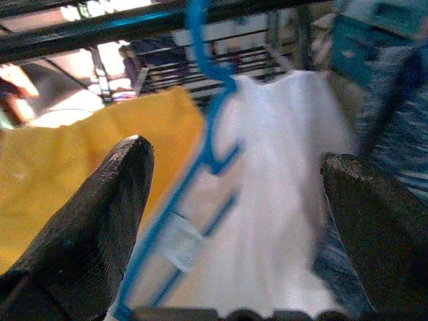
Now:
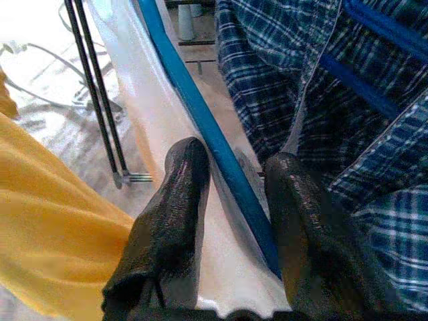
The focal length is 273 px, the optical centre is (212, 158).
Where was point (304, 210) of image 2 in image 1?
on the gripper
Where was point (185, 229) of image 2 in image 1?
on the gripper
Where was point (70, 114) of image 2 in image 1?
hidden
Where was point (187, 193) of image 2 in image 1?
on the gripper
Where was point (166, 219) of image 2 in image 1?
on the gripper
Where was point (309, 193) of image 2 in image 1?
on the gripper
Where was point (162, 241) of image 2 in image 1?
on the gripper
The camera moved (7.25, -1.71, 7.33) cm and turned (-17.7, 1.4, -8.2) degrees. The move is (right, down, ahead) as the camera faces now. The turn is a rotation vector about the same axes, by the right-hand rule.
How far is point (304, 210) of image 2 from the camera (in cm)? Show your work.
In image 1: it moves with the camera, so can't triangulate
Depth ≈ 6.4 cm
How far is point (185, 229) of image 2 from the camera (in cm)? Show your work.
In image 1: it moves with the camera, so can't triangulate
Depth ≈ 6.0 cm
